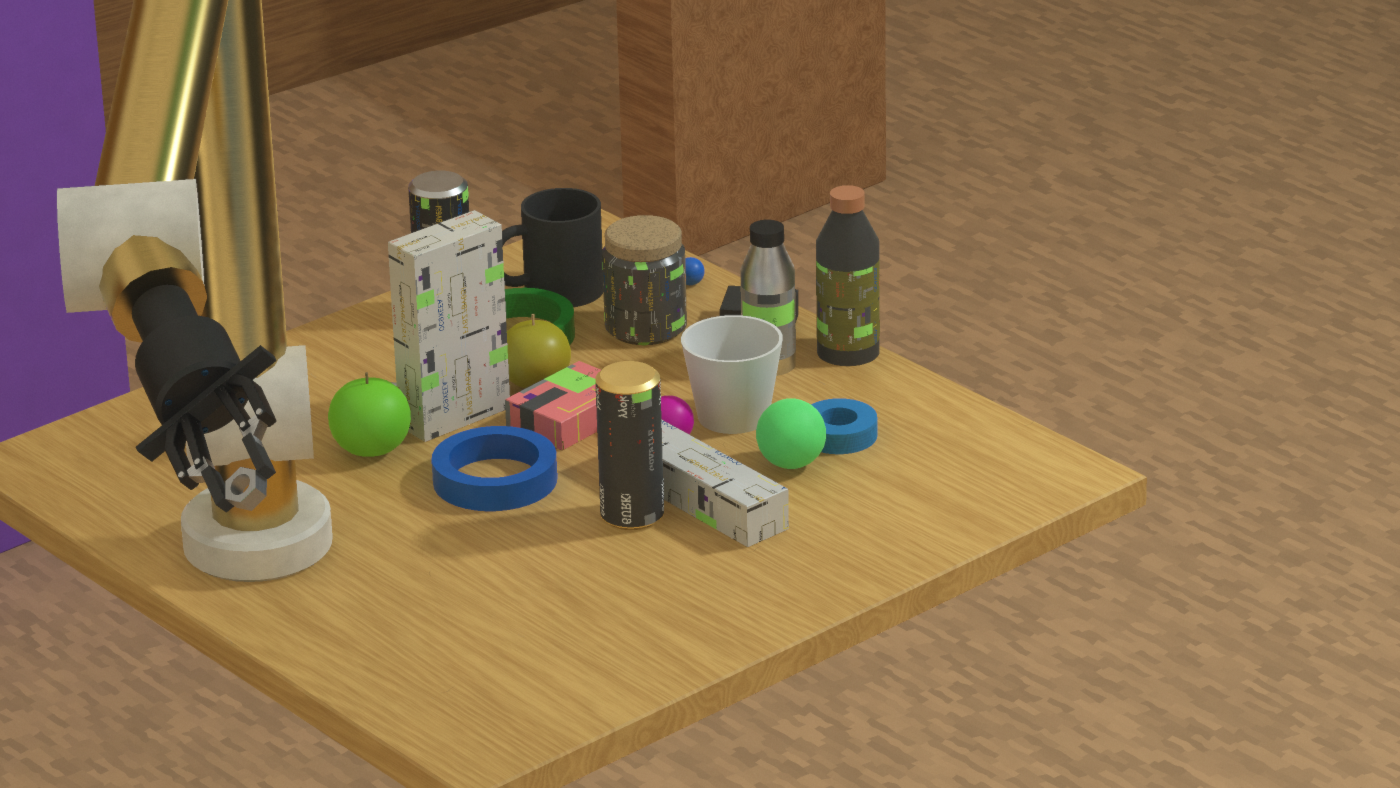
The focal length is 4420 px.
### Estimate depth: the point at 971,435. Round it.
Somewhere near 377 cm.

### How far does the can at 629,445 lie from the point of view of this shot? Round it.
I'd say 360 cm.

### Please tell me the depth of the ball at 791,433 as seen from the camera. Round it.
Maybe 369 cm.

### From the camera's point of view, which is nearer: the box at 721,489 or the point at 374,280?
That's the box at 721,489.

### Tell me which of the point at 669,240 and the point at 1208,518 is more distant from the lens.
Looks like the point at 1208,518.

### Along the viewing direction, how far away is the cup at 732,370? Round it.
The depth is 374 cm.

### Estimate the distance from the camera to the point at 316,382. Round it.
Looks like 389 cm.

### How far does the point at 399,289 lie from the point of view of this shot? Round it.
374 cm, roughly.

